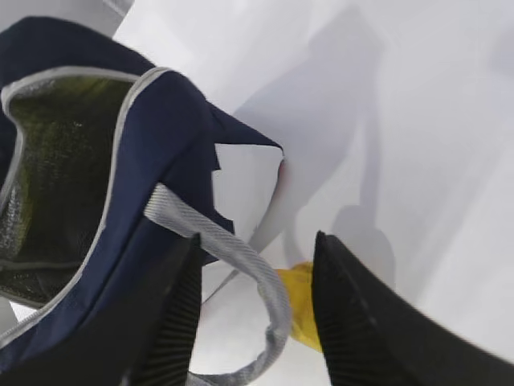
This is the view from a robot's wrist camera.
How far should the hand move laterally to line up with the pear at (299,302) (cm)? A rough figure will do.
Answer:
3 cm to the right
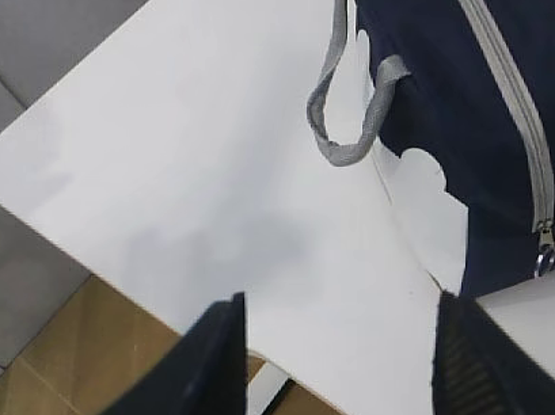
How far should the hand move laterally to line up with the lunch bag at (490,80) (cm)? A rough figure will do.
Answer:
10 cm to the right
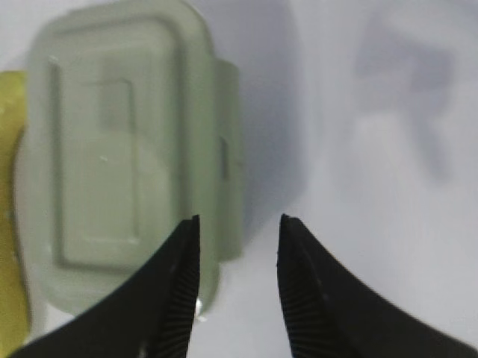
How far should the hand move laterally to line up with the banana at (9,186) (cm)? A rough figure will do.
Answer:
15 cm to the left
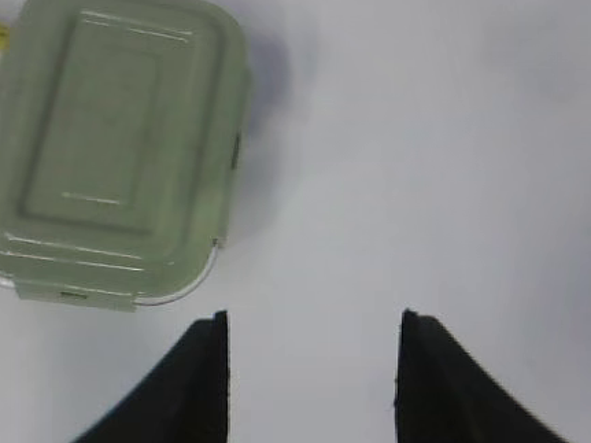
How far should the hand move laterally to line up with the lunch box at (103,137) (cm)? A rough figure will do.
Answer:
8 cm to the left
